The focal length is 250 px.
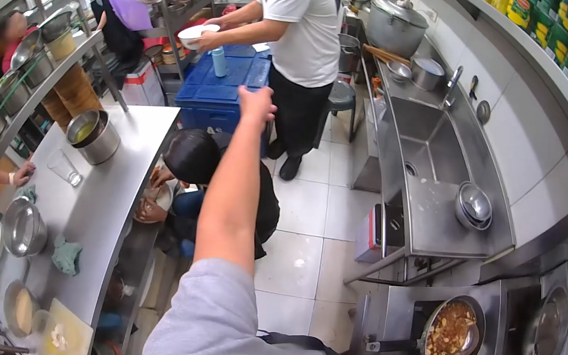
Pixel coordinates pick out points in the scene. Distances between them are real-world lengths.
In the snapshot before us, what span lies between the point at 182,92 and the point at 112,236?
1107 mm

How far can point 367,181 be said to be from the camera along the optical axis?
4.995 feet

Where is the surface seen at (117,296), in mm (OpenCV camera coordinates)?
(-639, 476, 720)

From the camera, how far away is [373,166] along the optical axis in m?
1.41

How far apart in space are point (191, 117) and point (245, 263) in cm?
149.6

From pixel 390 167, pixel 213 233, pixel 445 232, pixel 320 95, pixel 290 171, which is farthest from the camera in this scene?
pixel 290 171

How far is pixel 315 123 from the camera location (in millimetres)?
1341

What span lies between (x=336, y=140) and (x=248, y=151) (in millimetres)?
1808

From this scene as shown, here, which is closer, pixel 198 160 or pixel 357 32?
pixel 198 160

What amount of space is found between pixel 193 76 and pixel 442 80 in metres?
1.61

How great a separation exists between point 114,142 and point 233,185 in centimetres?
72.1

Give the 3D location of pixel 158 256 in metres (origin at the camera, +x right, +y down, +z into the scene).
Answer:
(-0.644, 0.418, 1.111)

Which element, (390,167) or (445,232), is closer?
(445,232)

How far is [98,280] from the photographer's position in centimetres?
54.2

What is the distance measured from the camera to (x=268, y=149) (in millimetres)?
1866

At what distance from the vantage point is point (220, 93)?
1.50 meters

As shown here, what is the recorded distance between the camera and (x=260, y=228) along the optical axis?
107.5 cm

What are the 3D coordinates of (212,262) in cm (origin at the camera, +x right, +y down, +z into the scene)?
(-8.2, 9.9, 26.6)

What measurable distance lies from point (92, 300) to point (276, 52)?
4.067 feet

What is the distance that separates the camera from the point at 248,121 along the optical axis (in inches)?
18.66

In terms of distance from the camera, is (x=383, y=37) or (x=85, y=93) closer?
(x=85, y=93)

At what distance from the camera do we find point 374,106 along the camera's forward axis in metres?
1.46

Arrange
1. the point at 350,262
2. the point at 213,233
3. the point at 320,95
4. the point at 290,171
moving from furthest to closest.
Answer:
the point at 290,171
the point at 350,262
the point at 320,95
the point at 213,233
